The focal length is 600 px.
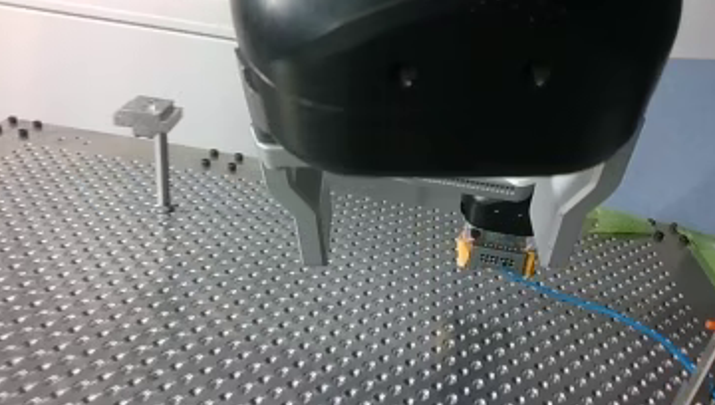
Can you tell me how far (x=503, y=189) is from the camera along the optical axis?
368 mm

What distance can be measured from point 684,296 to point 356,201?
348 millimetres

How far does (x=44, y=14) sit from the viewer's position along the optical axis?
1144mm

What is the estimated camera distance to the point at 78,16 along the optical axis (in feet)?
3.716

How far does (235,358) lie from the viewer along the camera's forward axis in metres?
0.431

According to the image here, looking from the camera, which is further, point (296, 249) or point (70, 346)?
point (296, 249)

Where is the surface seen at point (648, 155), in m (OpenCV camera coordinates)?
(0.361, -0.058, 0.736)

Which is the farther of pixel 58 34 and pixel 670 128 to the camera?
pixel 58 34

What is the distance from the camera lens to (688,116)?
731mm

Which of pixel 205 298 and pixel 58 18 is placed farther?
pixel 58 18

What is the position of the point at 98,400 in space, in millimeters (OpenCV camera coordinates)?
(-162, 124, 385)

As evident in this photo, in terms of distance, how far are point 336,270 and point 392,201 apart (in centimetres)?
16.4

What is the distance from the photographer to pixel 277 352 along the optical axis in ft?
1.442

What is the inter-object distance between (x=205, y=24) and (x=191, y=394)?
0.829 metres

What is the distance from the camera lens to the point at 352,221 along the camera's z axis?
0.630 metres

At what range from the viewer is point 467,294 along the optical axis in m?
0.534

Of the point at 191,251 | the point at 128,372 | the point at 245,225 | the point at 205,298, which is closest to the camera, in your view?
the point at 128,372

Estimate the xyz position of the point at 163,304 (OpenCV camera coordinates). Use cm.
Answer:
(-15.0, 7.9, 47.5)

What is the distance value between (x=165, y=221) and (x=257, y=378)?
0.749 feet

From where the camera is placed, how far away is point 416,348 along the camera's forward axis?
1.512 ft

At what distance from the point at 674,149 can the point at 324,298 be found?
0.499 metres

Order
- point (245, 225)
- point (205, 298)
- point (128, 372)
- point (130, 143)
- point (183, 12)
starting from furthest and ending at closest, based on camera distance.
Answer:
1. point (183, 12)
2. point (130, 143)
3. point (245, 225)
4. point (205, 298)
5. point (128, 372)

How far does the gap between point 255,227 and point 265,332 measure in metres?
0.158
